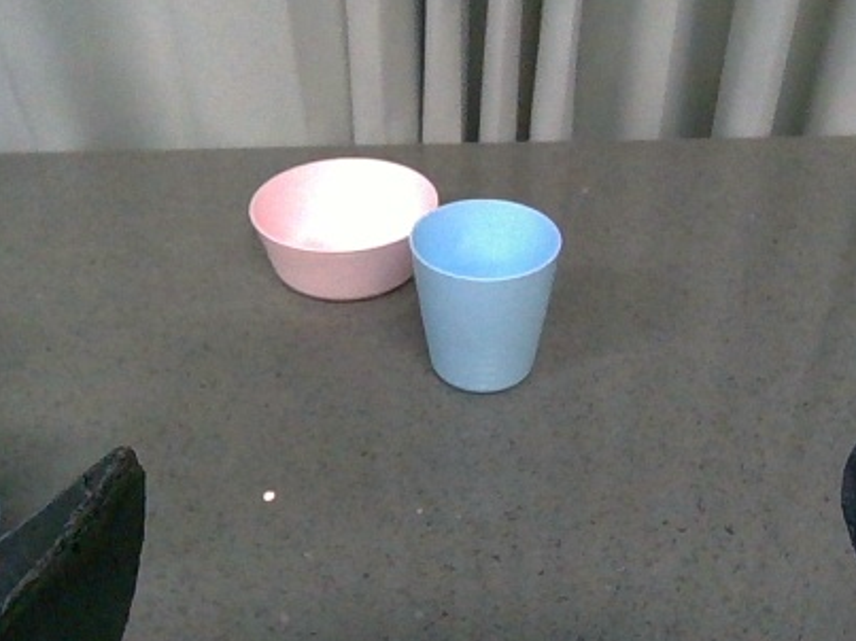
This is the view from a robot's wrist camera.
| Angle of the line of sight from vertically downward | 54 degrees |
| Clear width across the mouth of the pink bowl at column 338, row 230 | 11.4 centimeters |
